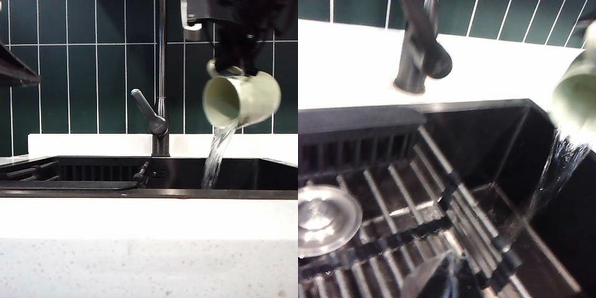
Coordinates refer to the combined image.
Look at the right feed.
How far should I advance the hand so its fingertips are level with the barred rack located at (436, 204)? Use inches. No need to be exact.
9
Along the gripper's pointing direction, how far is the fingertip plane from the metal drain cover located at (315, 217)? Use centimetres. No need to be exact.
15
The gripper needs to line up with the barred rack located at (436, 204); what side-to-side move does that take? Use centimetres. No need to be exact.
left by 5
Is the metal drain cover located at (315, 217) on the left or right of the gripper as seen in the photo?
left
